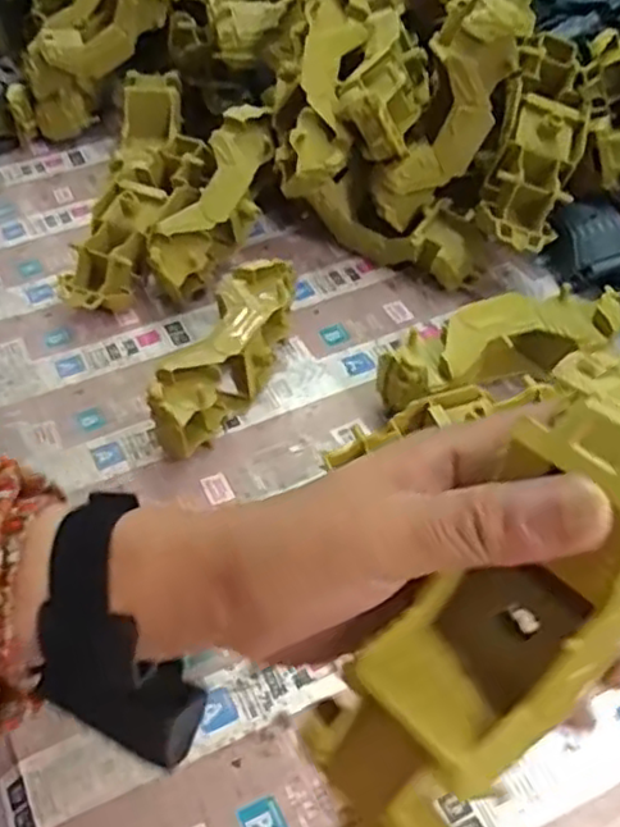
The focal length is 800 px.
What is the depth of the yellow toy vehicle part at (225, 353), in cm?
54.5
